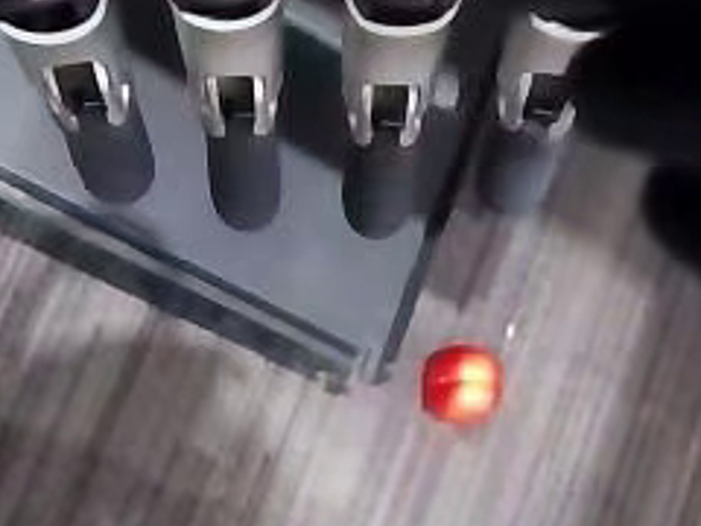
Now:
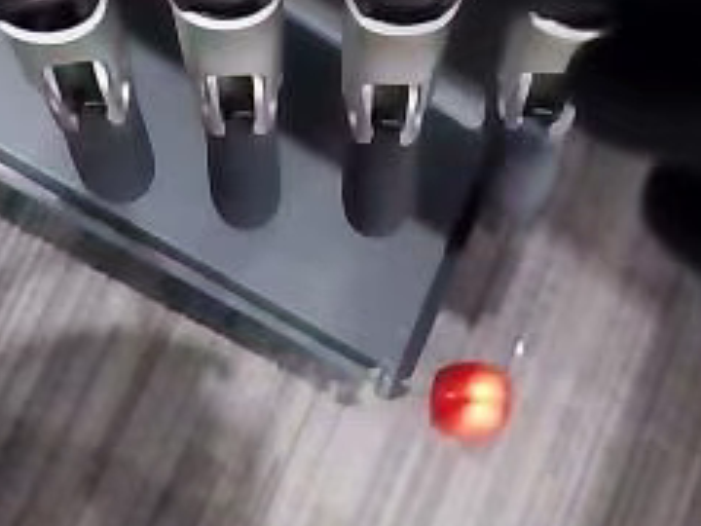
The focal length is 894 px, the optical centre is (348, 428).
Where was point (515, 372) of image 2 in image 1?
[507, 355]
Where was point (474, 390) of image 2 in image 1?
[465, 373]
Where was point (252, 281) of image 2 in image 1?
[238, 276]
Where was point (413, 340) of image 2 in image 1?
[397, 322]
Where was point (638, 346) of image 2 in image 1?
[631, 326]
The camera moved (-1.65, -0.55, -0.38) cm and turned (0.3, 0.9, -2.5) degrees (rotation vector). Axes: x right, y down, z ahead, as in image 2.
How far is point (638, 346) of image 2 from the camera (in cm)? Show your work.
Match in image 1: (631, 326)
Lens distortion: small
Without the rotation = (631, 326) rotated by (-0.3, -0.9, 2.5) degrees = (620, 343)
Parallax in x = 620 - 638 = -18 px
Pixels from centre = 620 - 348 = 272 px
Depth = (focal length * move right - pixels from centre * move ahead) / parallax = (894 * (-1.65) - 272 * (-0.38)) / (-18) = (-1475.1 - (-103.36)) / (-18) = -1371.74 / (-18) = 76.2 cm
